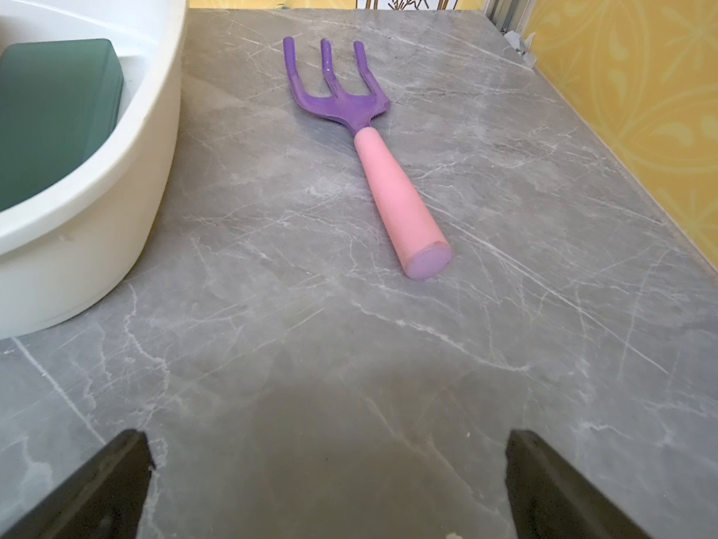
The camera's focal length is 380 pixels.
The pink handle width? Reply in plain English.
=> I'd put it at 2.3 centimeters.
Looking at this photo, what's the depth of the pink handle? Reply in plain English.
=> Roughly 19.1 centimeters.
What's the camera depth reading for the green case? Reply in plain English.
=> That's 21.7 centimeters.
